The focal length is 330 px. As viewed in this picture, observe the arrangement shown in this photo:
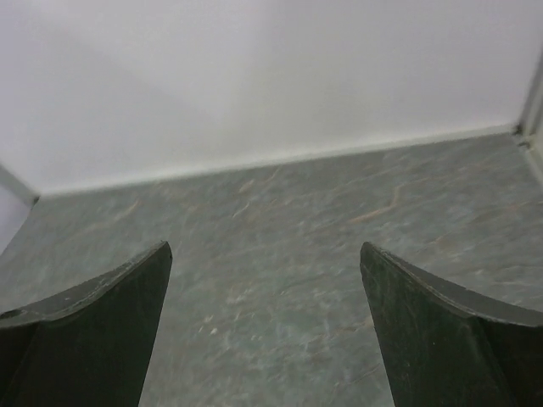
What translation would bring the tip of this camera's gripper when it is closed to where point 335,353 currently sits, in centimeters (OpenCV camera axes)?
(8.8, 17.4, 28.2)

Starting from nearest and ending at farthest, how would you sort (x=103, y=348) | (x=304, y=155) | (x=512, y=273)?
(x=103, y=348) < (x=512, y=273) < (x=304, y=155)

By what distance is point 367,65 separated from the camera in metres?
0.562

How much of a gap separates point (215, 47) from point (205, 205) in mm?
300

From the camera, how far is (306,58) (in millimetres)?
565

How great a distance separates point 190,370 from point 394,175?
1.516 ft

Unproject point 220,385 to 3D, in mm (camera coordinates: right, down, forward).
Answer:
(-67, 246, 447)

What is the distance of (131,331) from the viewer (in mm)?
106

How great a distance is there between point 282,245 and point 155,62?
15.81 inches

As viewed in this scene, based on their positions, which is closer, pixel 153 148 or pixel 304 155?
pixel 304 155

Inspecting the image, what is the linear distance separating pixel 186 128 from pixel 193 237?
23.6 centimetres

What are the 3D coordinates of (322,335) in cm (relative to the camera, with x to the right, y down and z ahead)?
(7.2, 17.9, 45.1)

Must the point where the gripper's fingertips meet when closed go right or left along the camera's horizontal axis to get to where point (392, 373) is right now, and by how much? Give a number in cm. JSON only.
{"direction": "right", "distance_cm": 4.4}

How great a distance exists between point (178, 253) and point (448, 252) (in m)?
0.453

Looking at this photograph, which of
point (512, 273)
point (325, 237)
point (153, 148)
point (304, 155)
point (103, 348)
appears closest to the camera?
point (103, 348)

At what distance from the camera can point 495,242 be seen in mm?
464

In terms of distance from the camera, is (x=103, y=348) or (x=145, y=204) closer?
(x=103, y=348)

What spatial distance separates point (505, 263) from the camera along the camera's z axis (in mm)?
442

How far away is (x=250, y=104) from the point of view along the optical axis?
642 millimetres

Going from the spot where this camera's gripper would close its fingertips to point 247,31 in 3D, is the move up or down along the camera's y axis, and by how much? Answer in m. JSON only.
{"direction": "up", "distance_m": 0.304}

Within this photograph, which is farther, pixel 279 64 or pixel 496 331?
pixel 279 64

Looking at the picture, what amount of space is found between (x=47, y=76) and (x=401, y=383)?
78.5 centimetres

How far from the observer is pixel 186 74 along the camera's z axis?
61.0cm

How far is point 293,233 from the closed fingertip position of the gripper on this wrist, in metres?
0.430

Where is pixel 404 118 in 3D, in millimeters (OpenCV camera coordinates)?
(255, -163, 628)

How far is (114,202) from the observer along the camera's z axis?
2.574ft

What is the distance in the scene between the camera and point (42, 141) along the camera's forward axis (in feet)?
2.543
